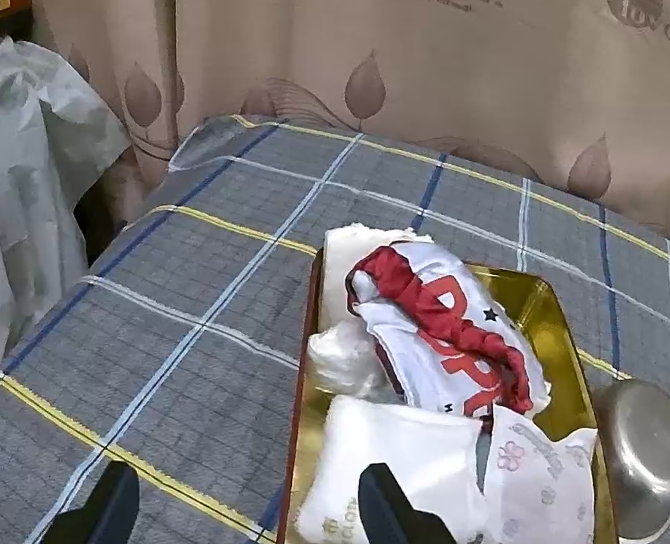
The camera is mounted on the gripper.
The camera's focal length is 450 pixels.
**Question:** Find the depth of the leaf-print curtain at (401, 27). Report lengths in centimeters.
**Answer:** It's about 46.0 cm away.

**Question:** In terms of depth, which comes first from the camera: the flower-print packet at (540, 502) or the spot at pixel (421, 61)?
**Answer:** The flower-print packet at (540, 502) is closer to the camera.

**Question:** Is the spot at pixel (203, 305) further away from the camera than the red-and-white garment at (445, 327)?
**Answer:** yes

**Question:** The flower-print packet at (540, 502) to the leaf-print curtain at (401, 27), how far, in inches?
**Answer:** I'd say 18.8 in.

